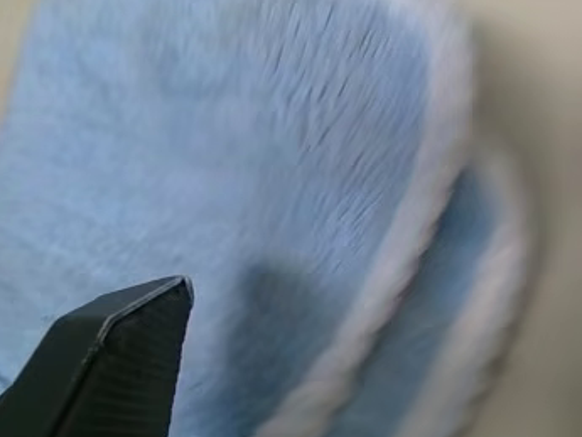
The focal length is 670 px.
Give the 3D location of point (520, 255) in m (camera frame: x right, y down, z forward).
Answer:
(0.041, 0.007, 0.117)

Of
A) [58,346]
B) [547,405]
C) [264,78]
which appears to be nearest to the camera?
[58,346]

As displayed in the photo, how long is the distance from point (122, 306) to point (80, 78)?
0.113 metres

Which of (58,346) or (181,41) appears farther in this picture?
(181,41)

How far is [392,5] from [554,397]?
0.076m

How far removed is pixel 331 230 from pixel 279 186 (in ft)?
0.053

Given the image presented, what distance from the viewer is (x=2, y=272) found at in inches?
6.98

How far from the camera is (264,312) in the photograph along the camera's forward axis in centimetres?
12.5

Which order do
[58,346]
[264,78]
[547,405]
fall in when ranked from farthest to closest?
[264,78]
[547,405]
[58,346]

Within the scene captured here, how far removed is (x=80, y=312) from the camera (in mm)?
83

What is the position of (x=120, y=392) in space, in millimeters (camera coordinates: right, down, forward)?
(-19, 19, 76)

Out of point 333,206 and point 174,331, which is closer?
point 174,331

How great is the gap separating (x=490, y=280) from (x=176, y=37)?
9.0 cm

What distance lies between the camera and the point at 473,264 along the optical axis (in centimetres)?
11.8

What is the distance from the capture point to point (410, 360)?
0.381 feet

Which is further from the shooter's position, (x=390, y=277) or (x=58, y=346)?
(x=390, y=277)

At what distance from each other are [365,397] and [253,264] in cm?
3.4

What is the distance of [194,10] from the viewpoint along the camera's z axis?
0.499ft

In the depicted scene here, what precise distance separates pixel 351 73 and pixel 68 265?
8.0cm

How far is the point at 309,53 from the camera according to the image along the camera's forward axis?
5.28 inches

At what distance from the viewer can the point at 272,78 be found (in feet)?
0.459

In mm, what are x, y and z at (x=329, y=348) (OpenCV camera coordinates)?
(7, 22, 114)

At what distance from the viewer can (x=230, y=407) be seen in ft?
0.388
